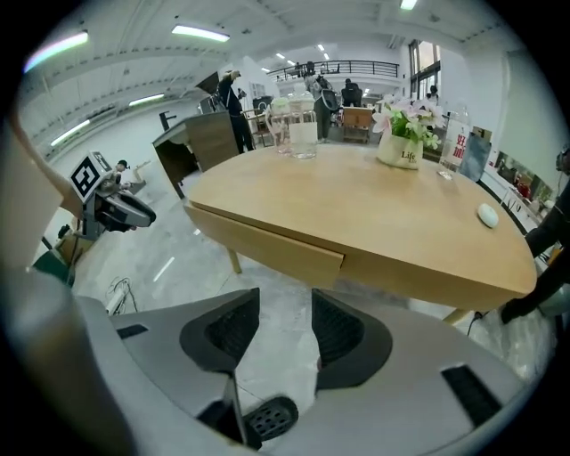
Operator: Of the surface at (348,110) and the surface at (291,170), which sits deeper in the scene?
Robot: the surface at (348,110)
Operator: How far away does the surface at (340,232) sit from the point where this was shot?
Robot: 0.147 metres
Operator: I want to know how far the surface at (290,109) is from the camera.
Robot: 0.293 metres
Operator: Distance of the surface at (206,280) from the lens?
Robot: 0.600 metres
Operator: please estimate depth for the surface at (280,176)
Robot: 0.285 metres
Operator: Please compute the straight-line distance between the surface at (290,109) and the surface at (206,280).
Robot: 0.783 metres
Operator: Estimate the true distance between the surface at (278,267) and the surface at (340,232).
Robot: 0.138 metres
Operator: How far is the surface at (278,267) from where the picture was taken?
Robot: 0.239 metres
